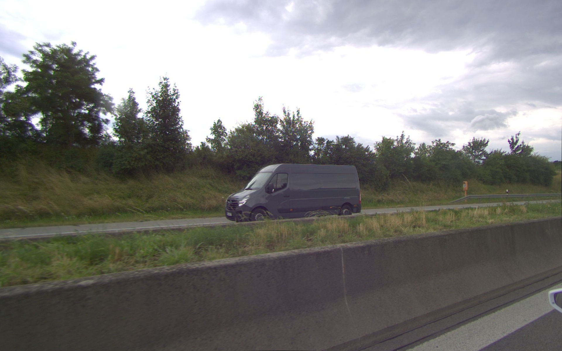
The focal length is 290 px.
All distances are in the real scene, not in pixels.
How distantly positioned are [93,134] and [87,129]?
22.1 inches

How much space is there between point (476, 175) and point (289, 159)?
32210mm

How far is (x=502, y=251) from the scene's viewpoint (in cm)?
440

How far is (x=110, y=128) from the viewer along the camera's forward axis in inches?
984

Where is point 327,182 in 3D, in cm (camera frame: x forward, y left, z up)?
(1255, -192, -19)

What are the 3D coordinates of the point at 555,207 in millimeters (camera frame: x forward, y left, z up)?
(6966, -6571, -687)

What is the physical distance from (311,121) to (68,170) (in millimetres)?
19569

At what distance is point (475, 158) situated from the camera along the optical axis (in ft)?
152

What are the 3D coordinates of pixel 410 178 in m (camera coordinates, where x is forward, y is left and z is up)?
(34.82, -15.36, -0.08)

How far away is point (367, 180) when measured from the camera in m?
13.8

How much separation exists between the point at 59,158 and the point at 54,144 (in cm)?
187

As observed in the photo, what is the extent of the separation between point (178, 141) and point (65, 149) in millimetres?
6858

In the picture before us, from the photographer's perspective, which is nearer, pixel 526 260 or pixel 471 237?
pixel 471 237

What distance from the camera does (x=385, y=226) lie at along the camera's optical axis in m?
4.12

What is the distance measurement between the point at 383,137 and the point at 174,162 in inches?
886

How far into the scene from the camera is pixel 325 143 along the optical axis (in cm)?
2950

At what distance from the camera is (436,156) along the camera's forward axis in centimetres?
3810

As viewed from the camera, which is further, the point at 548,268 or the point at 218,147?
the point at 218,147

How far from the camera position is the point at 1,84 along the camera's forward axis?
14.8 m

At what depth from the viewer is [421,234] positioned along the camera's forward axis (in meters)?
3.46

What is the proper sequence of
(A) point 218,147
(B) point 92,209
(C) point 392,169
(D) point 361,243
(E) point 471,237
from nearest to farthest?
(D) point 361,243, (E) point 471,237, (B) point 92,209, (A) point 218,147, (C) point 392,169

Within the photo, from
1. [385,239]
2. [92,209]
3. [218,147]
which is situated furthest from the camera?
[218,147]

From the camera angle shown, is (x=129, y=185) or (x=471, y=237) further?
(x=129, y=185)
